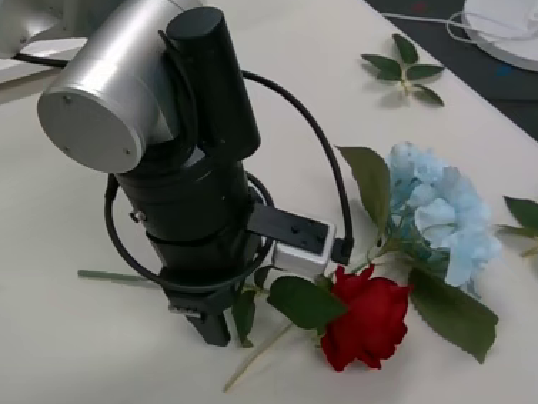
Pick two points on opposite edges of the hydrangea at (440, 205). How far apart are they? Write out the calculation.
Physical size: about 8.5 cm
Endpoints: (403, 248), (465, 177)
Size in the image = sqrt((465 - 403)^2 + (248 - 177)^2) = 94 px
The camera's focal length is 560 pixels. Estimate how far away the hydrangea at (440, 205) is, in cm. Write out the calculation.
Depth = focal length * physical size / size in the image = 560 * 8.5 / 94 = 50.6 cm
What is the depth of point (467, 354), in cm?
48.3
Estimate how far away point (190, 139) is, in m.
0.34
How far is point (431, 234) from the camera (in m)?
0.48
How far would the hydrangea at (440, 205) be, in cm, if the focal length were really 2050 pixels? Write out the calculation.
Depth = focal length * physical size / size in the image = 2050 * 8.5 / 94 = 185.4 cm
